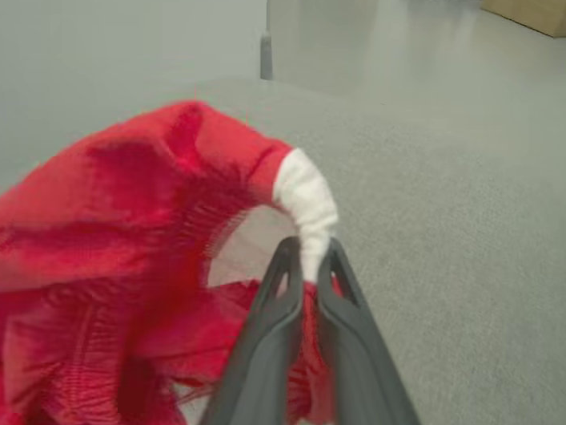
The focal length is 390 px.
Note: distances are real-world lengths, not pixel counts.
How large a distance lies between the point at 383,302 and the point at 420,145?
218mm

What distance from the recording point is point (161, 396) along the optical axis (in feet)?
0.606

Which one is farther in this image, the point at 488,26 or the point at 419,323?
the point at 488,26

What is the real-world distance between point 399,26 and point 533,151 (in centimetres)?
120.1

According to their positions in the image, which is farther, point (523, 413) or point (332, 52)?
point (332, 52)

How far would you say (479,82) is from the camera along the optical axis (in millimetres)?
1511

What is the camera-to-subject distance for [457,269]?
0.287m

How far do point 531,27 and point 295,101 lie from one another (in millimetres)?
2290

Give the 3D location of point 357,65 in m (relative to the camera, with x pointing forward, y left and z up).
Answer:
(1.612, -0.308, 0.601)

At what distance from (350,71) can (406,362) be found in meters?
1.488

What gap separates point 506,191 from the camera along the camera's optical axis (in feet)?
1.237

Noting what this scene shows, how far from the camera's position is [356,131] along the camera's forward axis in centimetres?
41.6

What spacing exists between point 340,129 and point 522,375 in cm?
27.7

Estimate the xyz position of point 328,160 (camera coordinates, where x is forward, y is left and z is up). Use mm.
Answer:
(364, -43, 48)

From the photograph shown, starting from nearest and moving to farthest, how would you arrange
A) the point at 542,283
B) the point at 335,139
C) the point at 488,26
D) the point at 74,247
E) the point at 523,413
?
1. the point at 74,247
2. the point at 523,413
3. the point at 542,283
4. the point at 335,139
5. the point at 488,26

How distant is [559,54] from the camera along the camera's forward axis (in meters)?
1.846

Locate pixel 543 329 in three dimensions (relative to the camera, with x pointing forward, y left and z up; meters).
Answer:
(0.266, -0.186, -0.084)

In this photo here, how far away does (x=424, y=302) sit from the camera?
0.259 m

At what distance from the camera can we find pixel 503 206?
358 millimetres

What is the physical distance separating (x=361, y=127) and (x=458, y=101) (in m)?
1.134

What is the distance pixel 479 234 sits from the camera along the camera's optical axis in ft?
1.052

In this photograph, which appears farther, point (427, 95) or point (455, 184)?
point (427, 95)

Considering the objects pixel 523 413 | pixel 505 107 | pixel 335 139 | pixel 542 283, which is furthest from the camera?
pixel 505 107
